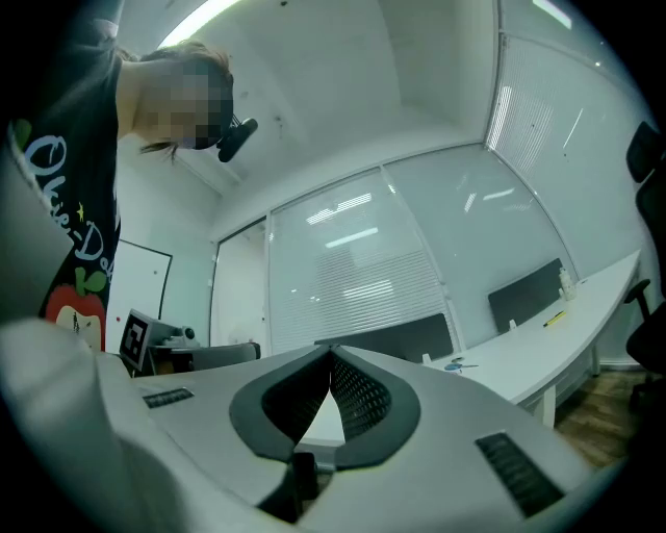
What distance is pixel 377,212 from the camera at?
~117.9 centimetres
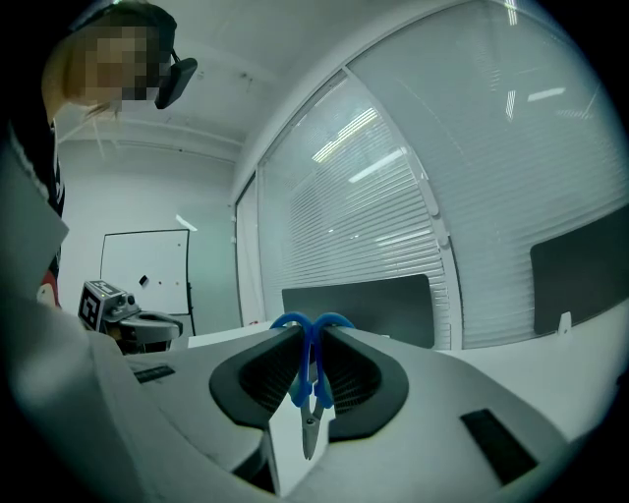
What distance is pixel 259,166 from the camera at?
~143.3 centimetres
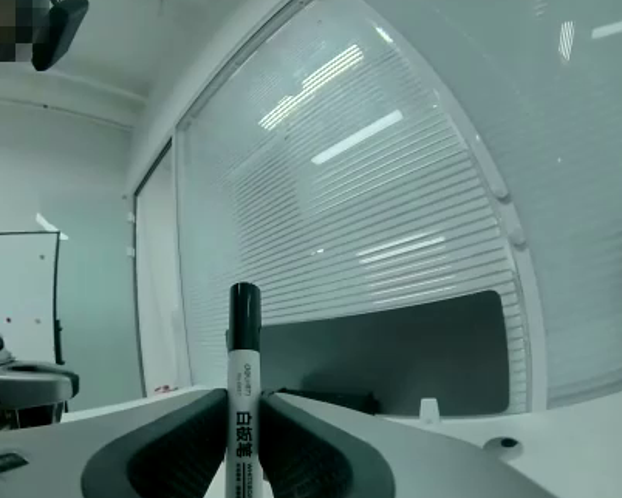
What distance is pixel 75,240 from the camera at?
~125.8 centimetres
